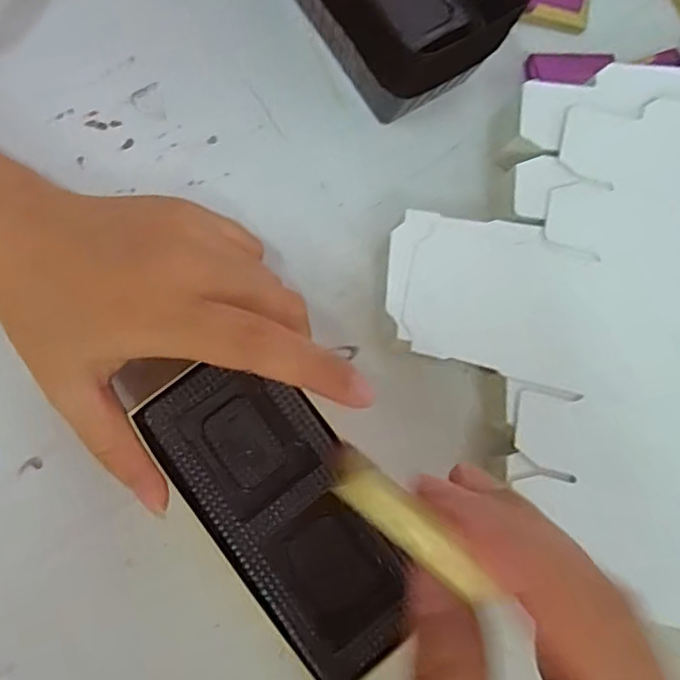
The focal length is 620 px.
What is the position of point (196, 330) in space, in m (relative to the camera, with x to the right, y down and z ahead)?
(-0.045, -0.003, 0.185)

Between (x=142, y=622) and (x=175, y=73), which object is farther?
(x=175, y=73)

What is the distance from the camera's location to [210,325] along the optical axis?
0.604 feet

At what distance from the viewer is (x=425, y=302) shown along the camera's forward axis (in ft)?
0.80

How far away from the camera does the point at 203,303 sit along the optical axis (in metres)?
0.19

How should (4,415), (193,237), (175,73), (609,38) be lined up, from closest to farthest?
(193,237), (4,415), (175,73), (609,38)

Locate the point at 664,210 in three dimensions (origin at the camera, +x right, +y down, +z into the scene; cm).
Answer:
(12.3, -5.1, 26.6)

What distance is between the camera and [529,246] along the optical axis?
0.26m

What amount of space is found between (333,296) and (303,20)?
129mm

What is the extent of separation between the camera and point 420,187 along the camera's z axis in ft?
0.92

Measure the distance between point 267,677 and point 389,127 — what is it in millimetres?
227

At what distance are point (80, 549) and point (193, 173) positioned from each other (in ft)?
0.52

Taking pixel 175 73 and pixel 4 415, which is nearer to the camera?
pixel 4 415

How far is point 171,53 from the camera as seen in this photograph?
261 millimetres

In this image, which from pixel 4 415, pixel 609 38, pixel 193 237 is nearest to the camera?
pixel 193 237

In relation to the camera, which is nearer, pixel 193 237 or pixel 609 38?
pixel 193 237

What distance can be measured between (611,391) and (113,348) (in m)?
0.18

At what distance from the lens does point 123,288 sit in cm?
19.0

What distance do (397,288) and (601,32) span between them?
170 mm

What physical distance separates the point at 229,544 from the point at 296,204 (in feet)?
0.46

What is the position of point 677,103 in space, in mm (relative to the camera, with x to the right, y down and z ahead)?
(130, -95, 269)

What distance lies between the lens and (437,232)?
0.25 metres

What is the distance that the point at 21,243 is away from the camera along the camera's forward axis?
19.5 cm
